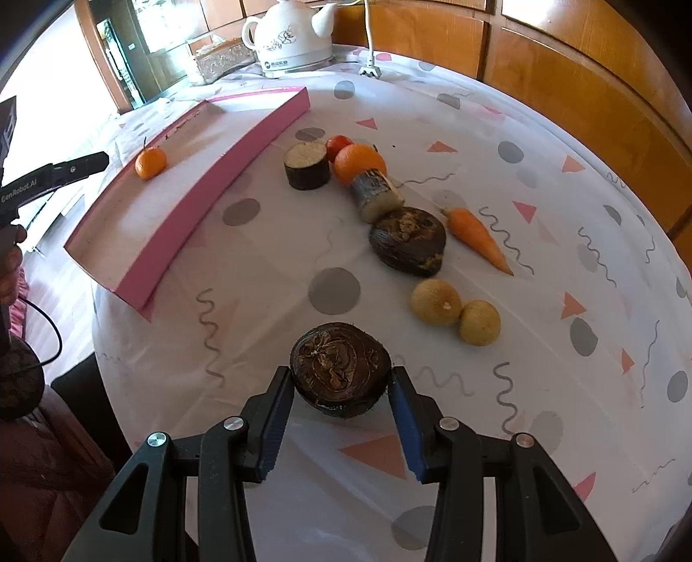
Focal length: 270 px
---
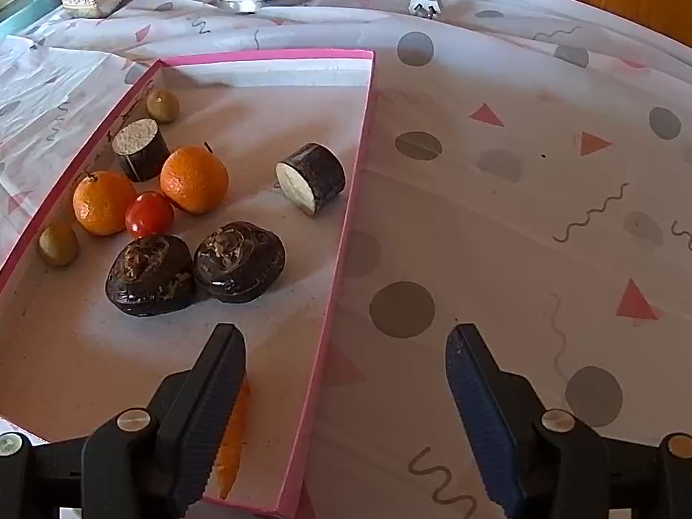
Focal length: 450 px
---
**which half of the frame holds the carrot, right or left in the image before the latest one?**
Right

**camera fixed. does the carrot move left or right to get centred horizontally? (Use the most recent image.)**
Right

